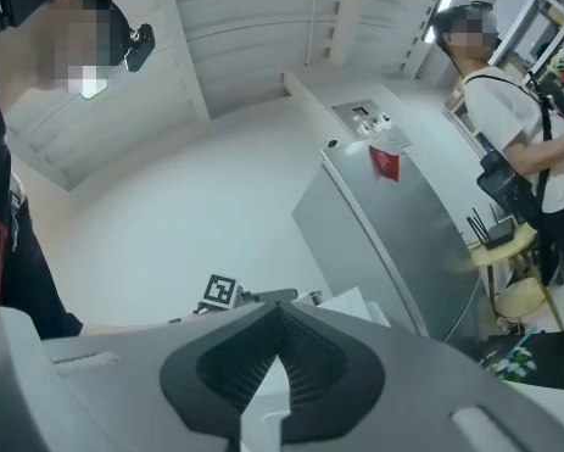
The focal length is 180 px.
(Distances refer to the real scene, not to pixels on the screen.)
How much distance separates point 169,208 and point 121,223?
473 millimetres

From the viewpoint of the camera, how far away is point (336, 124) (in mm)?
1333

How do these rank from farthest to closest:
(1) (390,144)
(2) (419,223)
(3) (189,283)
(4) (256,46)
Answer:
(4) (256,46)
(3) (189,283)
(1) (390,144)
(2) (419,223)

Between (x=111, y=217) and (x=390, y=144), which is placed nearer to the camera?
(x=390, y=144)

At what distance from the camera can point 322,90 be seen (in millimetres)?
1443

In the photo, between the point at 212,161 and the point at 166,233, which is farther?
the point at 212,161

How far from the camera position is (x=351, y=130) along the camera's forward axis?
4.226 feet

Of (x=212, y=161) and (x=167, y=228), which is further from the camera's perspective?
(x=212, y=161)

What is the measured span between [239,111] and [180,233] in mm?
1317

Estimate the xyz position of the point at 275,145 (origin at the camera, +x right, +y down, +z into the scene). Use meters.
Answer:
(-0.053, -0.697, 1.500)

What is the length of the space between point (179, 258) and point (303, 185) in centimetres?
105.2

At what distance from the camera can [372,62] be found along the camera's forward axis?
1.860 metres

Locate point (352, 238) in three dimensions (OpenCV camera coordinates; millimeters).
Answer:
(291, 52, 729)

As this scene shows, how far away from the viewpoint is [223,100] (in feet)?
5.434

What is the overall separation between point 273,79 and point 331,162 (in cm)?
171.2

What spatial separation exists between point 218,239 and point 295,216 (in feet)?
1.802

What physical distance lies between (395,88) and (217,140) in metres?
2.572

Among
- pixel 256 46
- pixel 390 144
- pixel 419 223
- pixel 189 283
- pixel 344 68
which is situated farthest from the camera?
pixel 344 68

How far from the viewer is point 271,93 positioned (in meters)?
1.823

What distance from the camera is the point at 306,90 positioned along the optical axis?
1456mm

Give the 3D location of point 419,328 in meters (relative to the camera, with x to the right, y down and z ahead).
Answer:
(0.481, 0.367, 0.515)

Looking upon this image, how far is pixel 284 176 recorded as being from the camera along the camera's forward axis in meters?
1.406

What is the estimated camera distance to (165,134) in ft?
5.180
